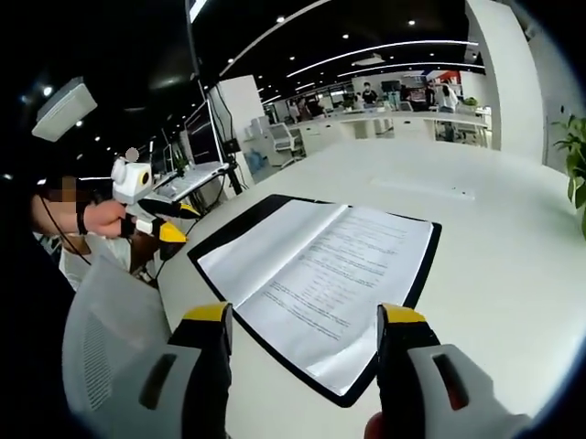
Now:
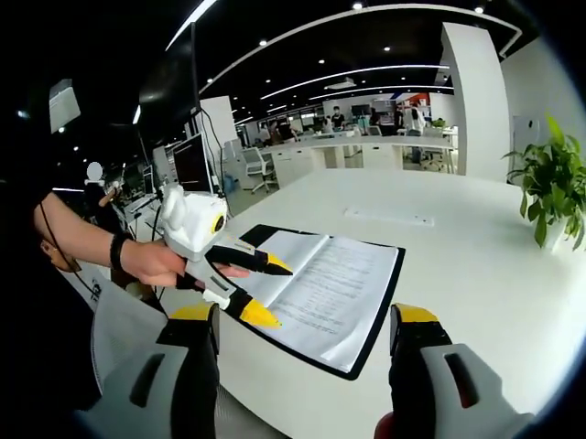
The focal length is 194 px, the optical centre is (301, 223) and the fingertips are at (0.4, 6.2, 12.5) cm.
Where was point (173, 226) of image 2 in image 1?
[117, 181]
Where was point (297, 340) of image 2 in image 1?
[283, 340]
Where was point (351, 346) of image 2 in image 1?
[353, 358]
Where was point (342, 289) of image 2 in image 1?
[356, 274]
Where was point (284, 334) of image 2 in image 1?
[269, 328]
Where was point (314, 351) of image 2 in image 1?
[302, 359]
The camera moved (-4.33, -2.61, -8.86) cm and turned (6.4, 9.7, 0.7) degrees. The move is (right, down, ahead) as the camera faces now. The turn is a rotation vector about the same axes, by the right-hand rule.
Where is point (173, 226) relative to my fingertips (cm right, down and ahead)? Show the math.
In image 1: (117, 181)
Lens distortion: too large to triangulate
Depth ≈ 17.7 cm
Right of the camera ≈ -13.8 cm
Down from the camera ≈ 0.3 cm
From the fingertips = (right, down, depth) - fingertips = (-13.8, 0.3, 17.7) - (0.4, 6.2, 12.5) = (-14.2, -5.9, 5.2) cm
If I closed now, would that point be between the fingertips? no
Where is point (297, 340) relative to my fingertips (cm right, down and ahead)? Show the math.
In image 1: (283, 340)
Lens distortion: large, but it mostly cancels out here
Without the rotation = (283, 340) rotated by (-6.4, -9.7, -0.7) degrees = (248, 377)
Parallax in x = 248 - 297 = -49 px
Pixels from centre = 248 - 301 = -53 px
Depth = (focal length * move right - pixels from centre * move ahead) / parallax = (194 * (-4.33) - (-53) * (-8.86)) / (-49) = (-840.02 - 469.58) / (-49) = -1309.6 / (-49) = 26.7 cm
Right of the camera ≈ -0.6 cm
Down from the camera ≈ 18.7 cm
From the fingertips = (right, down, depth) - fingertips = (-0.6, 18.7, 26.7) - (0.4, 6.2, 12.5) = (-1.0, 12.5, 14.2) cm
If I closed now, would that point be between the fingertips? no
